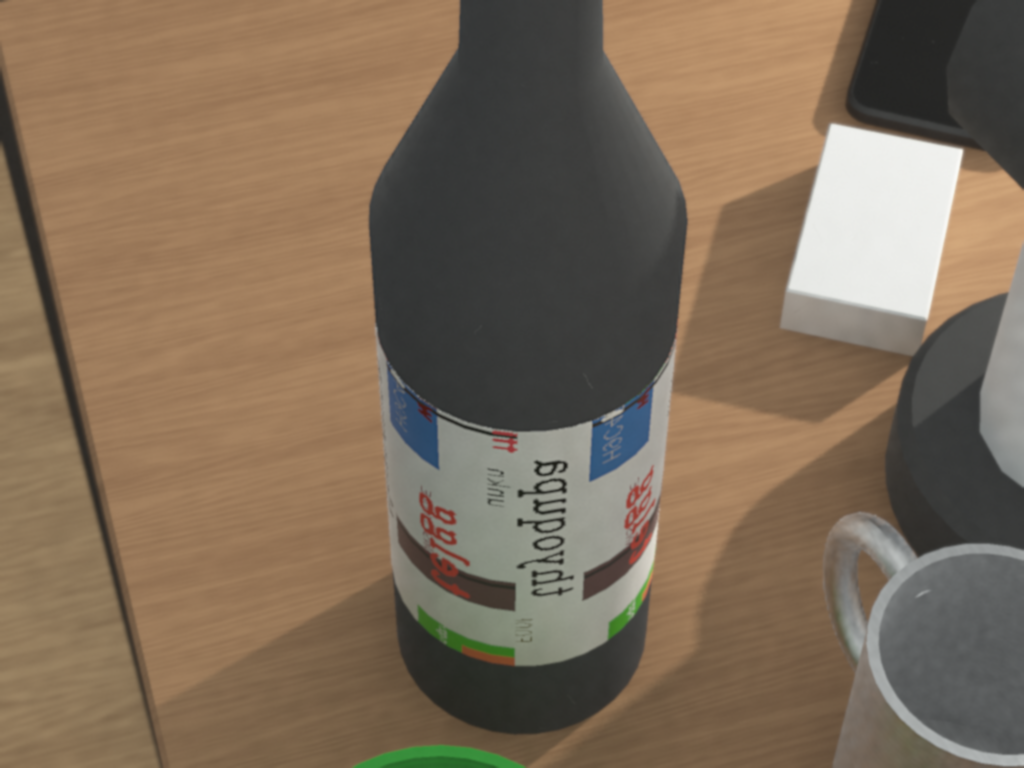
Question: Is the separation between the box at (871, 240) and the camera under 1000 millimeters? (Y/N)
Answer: Y.

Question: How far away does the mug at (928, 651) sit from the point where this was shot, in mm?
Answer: 620 millimeters.

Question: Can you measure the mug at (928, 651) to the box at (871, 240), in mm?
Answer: 174 millimeters.

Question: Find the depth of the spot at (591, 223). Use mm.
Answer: 496 millimeters.

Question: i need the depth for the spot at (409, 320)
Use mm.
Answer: 520 millimeters.

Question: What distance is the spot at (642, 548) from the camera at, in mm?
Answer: 607 millimeters.

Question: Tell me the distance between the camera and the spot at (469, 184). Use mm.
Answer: 491 millimeters.

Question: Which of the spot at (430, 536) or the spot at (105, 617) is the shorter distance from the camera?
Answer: The spot at (430, 536).

